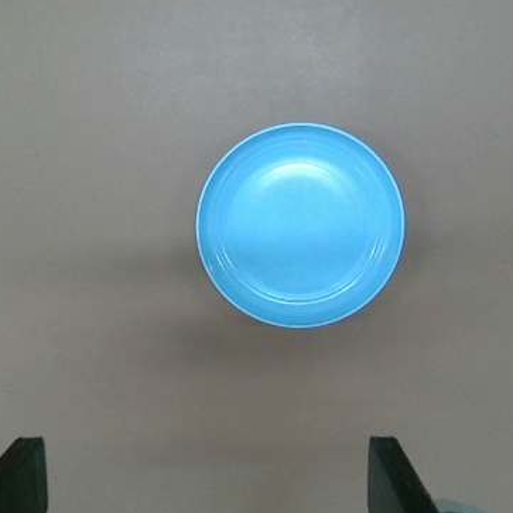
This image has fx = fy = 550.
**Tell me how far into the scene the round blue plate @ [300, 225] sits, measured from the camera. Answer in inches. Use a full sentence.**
The distance between the lens and the round blue plate @ [300, 225] is 21.1 in.

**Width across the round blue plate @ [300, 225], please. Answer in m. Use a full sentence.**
The width of the round blue plate @ [300, 225] is 0.195 m.

